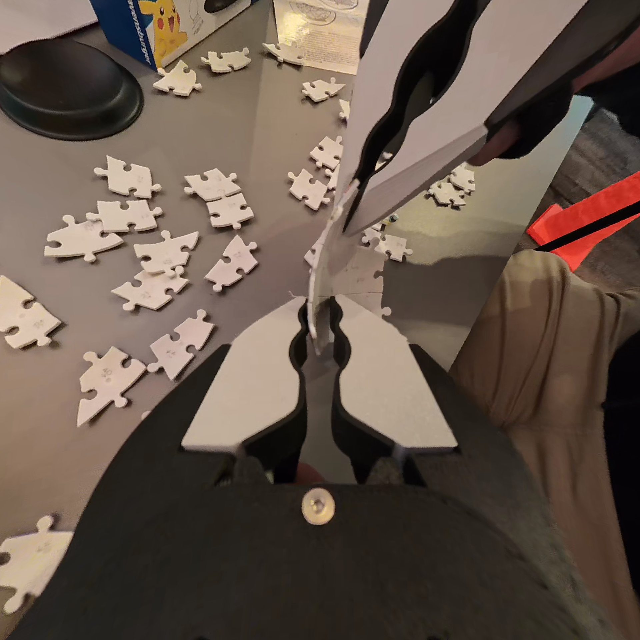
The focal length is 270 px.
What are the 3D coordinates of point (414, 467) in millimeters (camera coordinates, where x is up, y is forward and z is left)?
(-32, 59, -21)

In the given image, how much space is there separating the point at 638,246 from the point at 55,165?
239.5cm

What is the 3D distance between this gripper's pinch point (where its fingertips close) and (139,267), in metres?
0.12

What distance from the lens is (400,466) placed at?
62 millimetres

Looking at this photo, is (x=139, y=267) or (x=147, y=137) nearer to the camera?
(x=139, y=267)

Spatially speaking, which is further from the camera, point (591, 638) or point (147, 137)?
point (147, 137)

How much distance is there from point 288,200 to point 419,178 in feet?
0.44

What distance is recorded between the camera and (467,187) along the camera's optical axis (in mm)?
267

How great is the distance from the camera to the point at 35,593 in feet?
0.39

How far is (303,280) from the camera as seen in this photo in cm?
19.9

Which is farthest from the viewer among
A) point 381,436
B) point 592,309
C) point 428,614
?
point 592,309

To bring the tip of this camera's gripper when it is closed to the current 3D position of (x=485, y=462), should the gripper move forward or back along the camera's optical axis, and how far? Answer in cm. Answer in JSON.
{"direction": "back", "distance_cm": 8.3}

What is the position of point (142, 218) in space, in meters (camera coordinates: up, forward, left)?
(0.069, 0.183, 0.121)

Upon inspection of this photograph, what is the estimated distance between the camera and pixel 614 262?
55.76 inches

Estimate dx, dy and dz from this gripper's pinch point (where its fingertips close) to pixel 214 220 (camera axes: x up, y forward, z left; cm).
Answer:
(6.1, 4.9, 7.6)

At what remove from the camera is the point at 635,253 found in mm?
1483

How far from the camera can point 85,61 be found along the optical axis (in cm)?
19.8

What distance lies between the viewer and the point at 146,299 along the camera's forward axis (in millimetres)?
167

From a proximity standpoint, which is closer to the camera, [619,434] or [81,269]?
[81,269]

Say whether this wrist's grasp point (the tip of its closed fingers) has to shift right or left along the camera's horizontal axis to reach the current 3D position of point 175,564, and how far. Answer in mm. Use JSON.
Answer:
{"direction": "left", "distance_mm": 23}

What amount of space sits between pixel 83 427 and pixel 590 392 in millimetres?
387

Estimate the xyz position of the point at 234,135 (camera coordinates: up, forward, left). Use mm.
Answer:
(155, 225, 72)

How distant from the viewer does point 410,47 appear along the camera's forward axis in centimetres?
9.9

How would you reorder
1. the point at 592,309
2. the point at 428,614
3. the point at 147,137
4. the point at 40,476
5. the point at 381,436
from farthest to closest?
1. the point at 592,309
2. the point at 147,137
3. the point at 40,476
4. the point at 381,436
5. the point at 428,614

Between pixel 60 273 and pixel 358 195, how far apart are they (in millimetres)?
182

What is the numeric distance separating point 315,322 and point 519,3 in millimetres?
124

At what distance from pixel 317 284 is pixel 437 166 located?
0.07 meters
